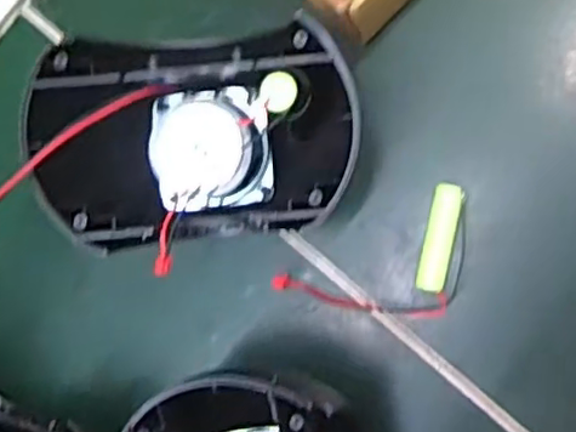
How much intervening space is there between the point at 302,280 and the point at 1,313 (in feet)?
0.508

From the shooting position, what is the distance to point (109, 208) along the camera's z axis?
0.355 m

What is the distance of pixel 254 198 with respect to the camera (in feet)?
1.145

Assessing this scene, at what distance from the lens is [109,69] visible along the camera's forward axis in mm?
322

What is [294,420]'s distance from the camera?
27.5 cm

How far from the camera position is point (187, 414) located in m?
0.313

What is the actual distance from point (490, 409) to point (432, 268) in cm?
7.3

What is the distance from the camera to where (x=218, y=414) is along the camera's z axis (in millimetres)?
326

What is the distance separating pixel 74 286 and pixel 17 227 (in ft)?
0.135

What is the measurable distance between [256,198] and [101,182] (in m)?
0.070

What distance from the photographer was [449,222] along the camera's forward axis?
33.7cm

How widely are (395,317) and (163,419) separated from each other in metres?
0.116

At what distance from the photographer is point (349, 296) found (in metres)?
0.358

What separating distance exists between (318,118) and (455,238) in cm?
8.6

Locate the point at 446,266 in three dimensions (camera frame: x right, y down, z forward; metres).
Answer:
(0.076, 0.024, 0.342)

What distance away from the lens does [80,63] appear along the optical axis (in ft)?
1.036

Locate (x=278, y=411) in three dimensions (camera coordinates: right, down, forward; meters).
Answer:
(-0.003, 0.073, 0.280)

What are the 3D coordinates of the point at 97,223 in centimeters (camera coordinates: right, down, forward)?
(-7.7, 0.3, 32.1)
